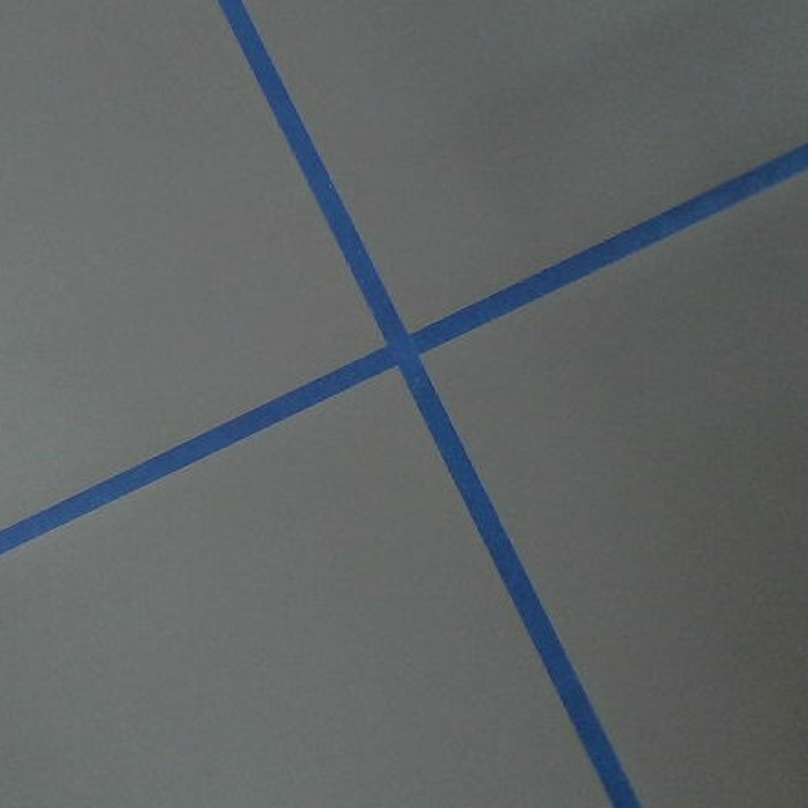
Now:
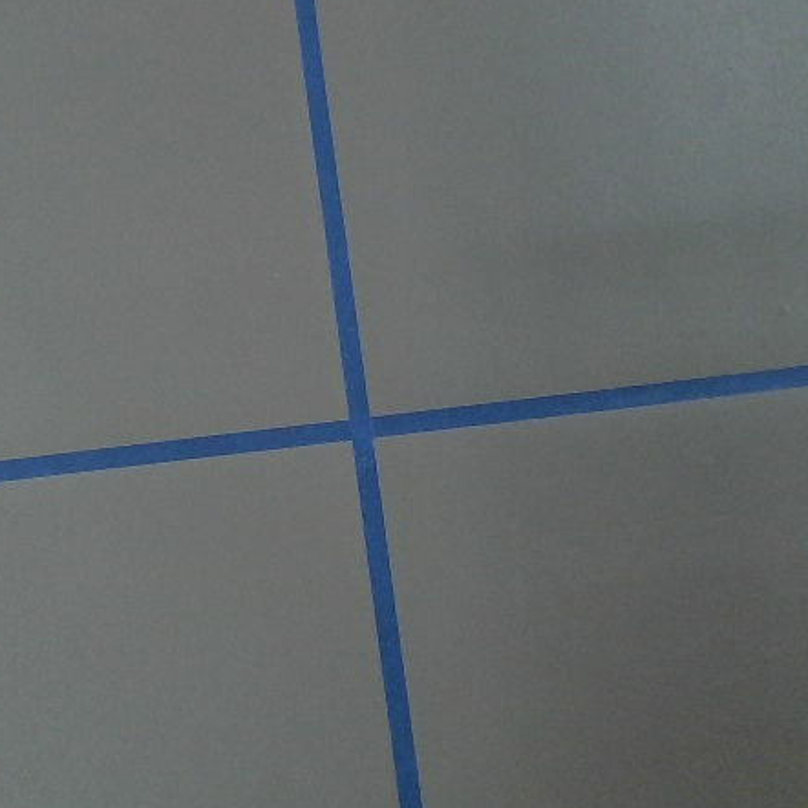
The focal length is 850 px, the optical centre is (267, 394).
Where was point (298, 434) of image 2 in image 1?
[340, 377]
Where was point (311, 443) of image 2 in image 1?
[356, 382]
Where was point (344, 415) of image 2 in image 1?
[381, 343]
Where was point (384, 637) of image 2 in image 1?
[498, 556]
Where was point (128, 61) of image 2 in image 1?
[51, 68]
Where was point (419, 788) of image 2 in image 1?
[587, 703]
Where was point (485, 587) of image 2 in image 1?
[589, 471]
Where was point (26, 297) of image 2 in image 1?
[31, 335]
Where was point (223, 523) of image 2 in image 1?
[294, 493]
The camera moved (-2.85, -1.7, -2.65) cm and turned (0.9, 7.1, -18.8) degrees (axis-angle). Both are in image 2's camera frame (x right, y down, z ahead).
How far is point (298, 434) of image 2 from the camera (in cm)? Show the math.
In image 1: (340, 377)
Lens distortion: small
Without the rotation = (340, 377) rotated by (-0.9, -7.1, 18.8) degrees = (236, 397)
Disparity in x = 236 - 298 = -62 px
Pixels from centre = 236 - 267 = -31 px
Depth = (focal length × move right - pixels from centre × move ahead) / disparity = (850 × (-2.85) - (-31) × (-2.65)) / (-62) = (-2422.5 - 82.15) / (-62) = -2504.65 / (-62) = 40.4 cm
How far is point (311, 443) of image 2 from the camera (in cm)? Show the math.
In image 1: (356, 382)
Lens distortion: small
Without the rotation = (356, 382) rotated by (-0.9, -7.1, 18.8) degrees = (249, 407)
Disparity in x = 249 - 311 = -62 px
Pixels from centre = 249 - 267 = -18 px
Depth = (focal length × move right - pixels from centre × move ahead) / disparity = (850 × (-2.85) - (-18) × (-2.65)) / (-62) = (-2422.5 - 47.7) / (-62) = -2470.2 / (-62) = 39.8 cm
